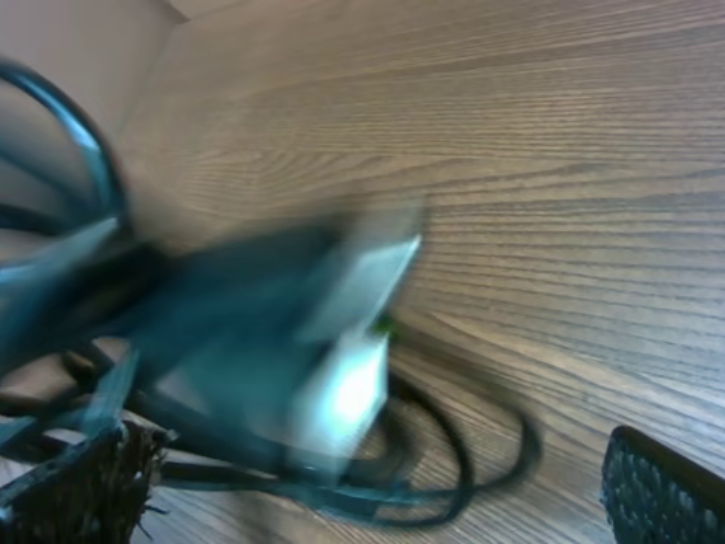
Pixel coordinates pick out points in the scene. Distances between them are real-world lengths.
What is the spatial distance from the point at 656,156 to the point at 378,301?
208 mm

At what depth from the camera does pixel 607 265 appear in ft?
0.91

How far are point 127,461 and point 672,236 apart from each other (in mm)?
278

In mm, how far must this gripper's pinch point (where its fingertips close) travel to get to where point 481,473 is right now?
214

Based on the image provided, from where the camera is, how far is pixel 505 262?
31.9 cm

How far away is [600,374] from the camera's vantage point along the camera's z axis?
0.851 feet

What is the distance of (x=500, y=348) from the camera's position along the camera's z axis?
0.986ft

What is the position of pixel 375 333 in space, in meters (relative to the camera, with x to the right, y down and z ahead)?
(0.010, 0.045, 0.359)

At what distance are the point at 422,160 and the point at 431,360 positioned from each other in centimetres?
16.6

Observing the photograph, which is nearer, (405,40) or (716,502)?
(716,502)

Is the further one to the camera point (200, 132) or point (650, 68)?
point (200, 132)

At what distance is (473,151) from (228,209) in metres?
0.30

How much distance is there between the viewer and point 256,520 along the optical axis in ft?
1.23

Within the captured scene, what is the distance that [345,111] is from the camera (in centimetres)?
48.8

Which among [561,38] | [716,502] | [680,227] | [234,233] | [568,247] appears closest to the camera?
[716,502]

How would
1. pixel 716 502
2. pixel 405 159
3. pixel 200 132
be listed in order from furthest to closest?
pixel 200 132 → pixel 405 159 → pixel 716 502

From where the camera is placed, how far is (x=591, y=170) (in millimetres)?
303

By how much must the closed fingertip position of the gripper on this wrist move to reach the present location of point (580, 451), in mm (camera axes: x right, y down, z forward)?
(111, 60, 158)

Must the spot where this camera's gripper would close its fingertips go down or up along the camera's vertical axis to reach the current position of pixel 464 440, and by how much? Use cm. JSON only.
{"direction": "down", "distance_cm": 6.8}

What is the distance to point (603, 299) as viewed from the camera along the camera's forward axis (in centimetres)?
27.2

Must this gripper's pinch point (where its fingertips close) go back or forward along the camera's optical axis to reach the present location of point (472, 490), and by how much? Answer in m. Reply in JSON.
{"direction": "forward", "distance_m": 0.187}

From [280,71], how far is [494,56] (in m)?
0.30

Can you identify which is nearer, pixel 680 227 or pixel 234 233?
pixel 680 227

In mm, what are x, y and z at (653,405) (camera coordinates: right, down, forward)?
(146, 67, 239)

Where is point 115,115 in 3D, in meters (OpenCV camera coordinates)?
(-0.448, -0.284, 0.904)

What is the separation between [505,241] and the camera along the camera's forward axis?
324 mm

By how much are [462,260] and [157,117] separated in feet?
2.13
